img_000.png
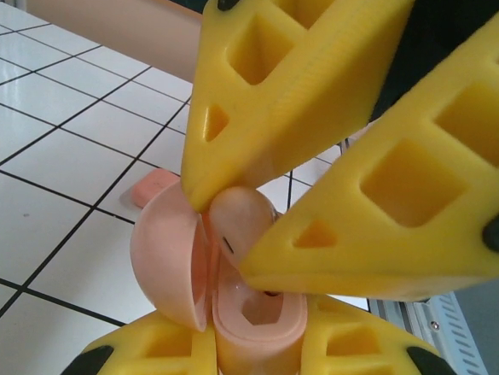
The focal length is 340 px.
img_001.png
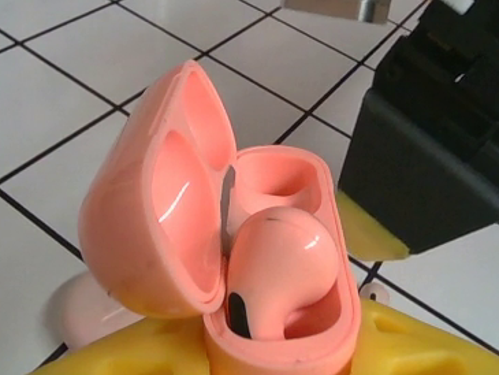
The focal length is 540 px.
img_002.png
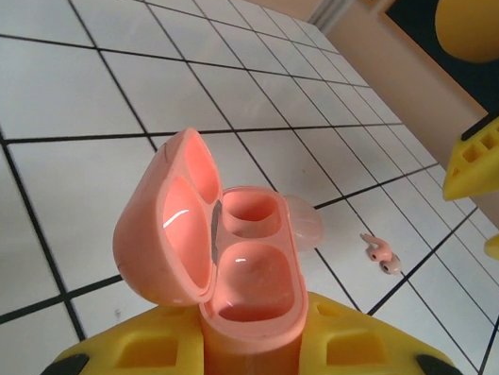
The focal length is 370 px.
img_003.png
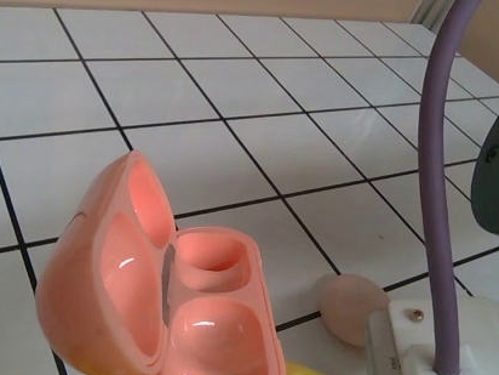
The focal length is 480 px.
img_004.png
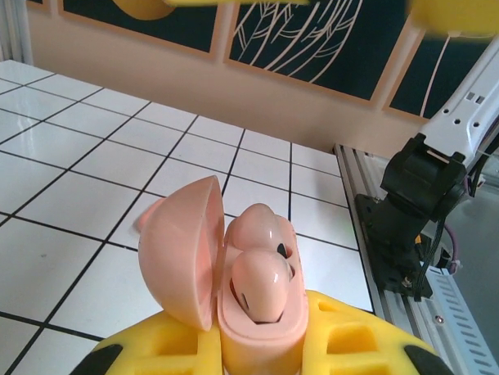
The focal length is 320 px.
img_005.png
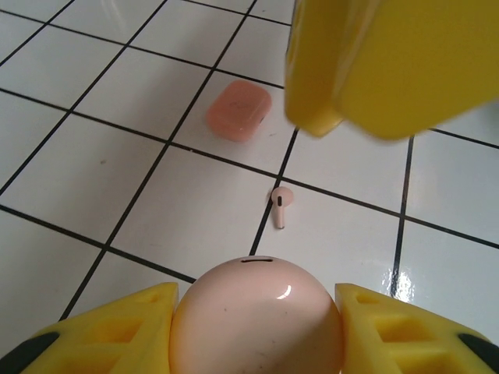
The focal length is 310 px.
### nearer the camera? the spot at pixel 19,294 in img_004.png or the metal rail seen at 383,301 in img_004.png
It's the spot at pixel 19,294 in img_004.png.

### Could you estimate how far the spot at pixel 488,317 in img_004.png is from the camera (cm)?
Depth: 39.0 centimetres.

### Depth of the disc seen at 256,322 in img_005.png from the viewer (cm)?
Estimated at 7.7 centimetres.

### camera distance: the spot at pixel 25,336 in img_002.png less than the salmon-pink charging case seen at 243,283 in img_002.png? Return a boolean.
false

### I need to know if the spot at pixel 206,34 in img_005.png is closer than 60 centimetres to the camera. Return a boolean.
true

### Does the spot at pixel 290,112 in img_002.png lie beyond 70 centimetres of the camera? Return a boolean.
false

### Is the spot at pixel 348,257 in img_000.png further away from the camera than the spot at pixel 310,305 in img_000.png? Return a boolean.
false

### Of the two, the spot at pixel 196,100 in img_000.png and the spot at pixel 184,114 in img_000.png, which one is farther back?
It would be the spot at pixel 184,114 in img_000.png.

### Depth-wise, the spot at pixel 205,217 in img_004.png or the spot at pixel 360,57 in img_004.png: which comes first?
The spot at pixel 205,217 in img_004.png is in front.

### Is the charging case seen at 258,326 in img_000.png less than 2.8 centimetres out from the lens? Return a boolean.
false

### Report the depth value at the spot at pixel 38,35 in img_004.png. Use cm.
It's about 69.4 centimetres away.

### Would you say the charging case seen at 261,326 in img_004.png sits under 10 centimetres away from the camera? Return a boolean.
true

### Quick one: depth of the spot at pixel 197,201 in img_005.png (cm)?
It's about 24.0 centimetres away.

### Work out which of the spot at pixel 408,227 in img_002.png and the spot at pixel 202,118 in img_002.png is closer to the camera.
Pretty sure it's the spot at pixel 202,118 in img_002.png.

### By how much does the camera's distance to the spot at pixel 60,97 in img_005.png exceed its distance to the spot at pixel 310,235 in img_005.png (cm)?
Depth difference is 5.8 centimetres.

